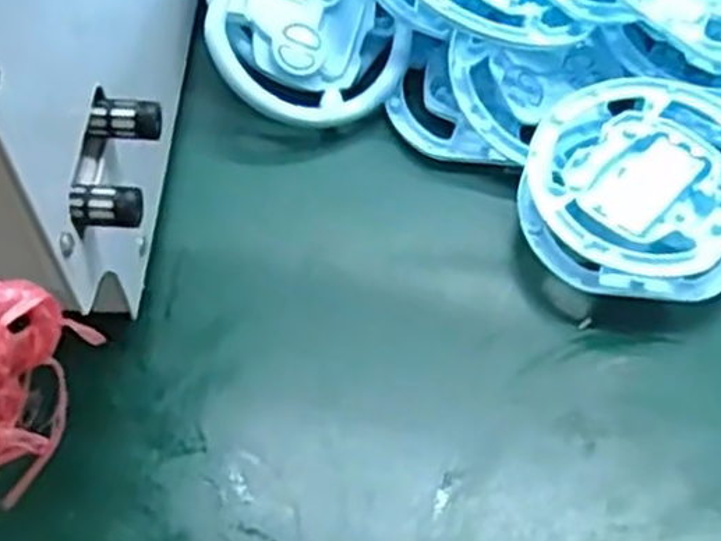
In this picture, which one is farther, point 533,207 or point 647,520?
point 533,207

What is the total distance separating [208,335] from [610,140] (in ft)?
0.682

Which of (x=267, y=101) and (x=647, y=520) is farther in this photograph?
(x=267, y=101)

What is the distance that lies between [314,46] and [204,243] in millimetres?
112

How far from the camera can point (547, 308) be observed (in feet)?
1.479

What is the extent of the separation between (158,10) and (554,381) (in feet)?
0.864

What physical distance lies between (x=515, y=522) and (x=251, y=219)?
0.195 meters

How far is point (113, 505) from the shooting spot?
1.299 ft

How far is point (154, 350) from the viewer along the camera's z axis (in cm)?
44.1

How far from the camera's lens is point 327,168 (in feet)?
1.650

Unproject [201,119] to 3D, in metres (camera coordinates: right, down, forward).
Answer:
(-0.082, -0.077, 0.509)

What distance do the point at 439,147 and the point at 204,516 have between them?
0.214 metres

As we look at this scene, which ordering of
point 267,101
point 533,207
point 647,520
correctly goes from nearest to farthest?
point 647,520 → point 533,207 → point 267,101

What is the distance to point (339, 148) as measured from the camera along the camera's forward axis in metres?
0.508

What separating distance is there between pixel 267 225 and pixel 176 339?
0.248ft

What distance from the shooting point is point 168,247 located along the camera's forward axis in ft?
1.528

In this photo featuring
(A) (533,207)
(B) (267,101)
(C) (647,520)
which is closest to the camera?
(C) (647,520)

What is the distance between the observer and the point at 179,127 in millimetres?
503

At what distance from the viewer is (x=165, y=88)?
0.496 meters

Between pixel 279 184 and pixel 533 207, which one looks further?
pixel 279 184

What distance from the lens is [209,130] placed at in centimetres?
50.7

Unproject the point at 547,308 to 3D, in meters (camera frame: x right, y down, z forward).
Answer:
(0.086, 0.018, 0.451)

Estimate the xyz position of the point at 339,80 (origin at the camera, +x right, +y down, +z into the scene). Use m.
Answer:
(-0.011, -0.094, 0.498)
